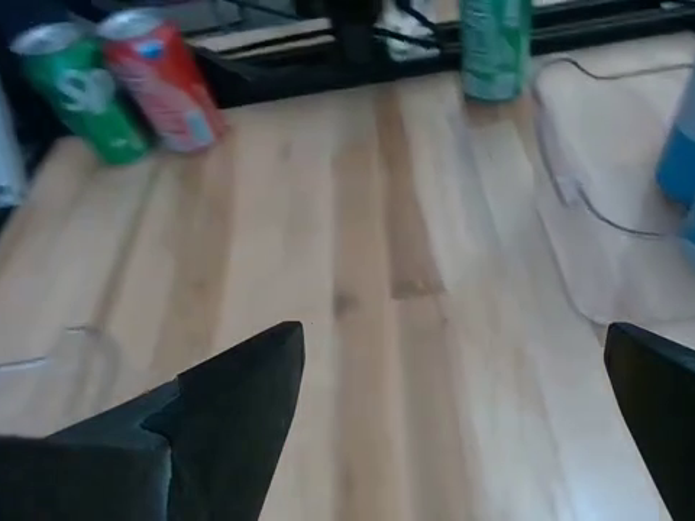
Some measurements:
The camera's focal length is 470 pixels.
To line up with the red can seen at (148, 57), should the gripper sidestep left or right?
left

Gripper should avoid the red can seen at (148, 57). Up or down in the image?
down

